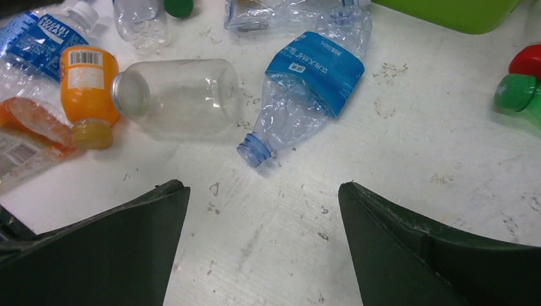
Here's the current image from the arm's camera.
Sliding the green bottle @ <517, 95> straight sideways in the image until it meets the blue label @ <312, 58>, which direction would it travel: left or right?
left

To tow the green bottle @ <517, 95> further from the centre of the photo, which side of it should the rope be tied to, left or right?
right

